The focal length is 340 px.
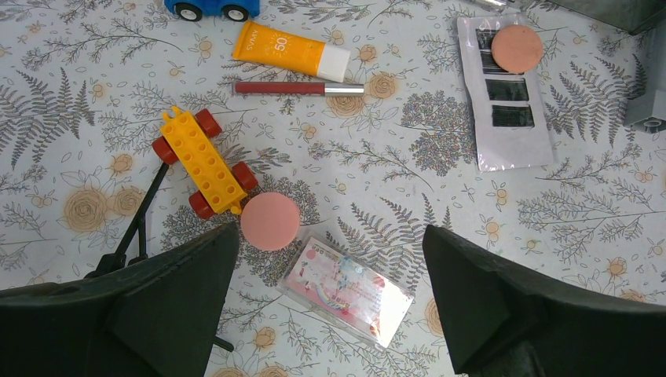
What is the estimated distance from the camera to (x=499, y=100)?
0.352 meters

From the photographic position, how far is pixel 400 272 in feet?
1.078

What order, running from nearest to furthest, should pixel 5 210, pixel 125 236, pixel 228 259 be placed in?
pixel 228 259 → pixel 125 236 → pixel 5 210

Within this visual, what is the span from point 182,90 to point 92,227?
160mm

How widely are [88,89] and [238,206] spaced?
203mm

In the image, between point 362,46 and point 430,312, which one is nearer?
point 430,312

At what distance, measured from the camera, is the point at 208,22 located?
354mm

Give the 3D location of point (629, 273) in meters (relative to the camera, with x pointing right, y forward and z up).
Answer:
(0.297, 0.337, -0.082)

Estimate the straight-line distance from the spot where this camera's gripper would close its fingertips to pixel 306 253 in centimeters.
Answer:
17.0

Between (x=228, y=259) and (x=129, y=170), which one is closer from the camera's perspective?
(x=228, y=259)

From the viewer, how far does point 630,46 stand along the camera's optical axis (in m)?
0.368

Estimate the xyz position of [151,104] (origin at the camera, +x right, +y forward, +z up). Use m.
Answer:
(-0.186, 0.341, 0.089)

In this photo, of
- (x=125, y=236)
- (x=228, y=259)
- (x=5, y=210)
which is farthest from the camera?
(x=5, y=210)

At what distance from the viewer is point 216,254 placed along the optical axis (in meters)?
0.125

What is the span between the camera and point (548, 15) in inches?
14.56

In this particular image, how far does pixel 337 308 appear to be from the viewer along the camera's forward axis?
12.12 inches

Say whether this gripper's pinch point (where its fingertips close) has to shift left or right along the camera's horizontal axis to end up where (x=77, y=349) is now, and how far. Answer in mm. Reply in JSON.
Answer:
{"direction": "left", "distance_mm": 43}

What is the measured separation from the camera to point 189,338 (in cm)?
10.2

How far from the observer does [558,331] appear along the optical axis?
6.2 cm

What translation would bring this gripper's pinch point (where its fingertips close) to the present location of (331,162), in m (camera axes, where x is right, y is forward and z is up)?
(-0.001, 0.190, 0.049)

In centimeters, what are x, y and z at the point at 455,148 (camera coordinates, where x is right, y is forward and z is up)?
(12.5, 34.6, 4.5)

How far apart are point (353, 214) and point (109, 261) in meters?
0.208

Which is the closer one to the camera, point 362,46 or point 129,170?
point 129,170

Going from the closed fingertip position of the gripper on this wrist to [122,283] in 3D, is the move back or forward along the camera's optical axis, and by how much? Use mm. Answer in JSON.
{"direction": "back", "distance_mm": 67}

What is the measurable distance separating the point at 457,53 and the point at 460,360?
13.22 inches

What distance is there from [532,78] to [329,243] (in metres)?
0.277

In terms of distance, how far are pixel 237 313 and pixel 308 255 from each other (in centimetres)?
8.8
